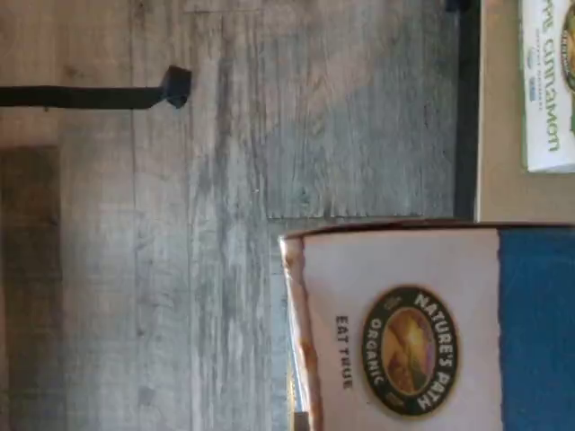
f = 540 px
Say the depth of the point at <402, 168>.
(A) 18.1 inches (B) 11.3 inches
A
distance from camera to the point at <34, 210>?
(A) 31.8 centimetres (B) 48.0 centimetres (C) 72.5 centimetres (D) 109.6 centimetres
B
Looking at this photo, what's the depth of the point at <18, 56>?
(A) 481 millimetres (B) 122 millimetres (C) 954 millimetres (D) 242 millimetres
A
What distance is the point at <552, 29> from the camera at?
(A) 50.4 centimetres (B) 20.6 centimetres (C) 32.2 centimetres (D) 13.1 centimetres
C
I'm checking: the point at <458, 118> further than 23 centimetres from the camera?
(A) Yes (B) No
A
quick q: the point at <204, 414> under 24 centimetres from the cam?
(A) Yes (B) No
B
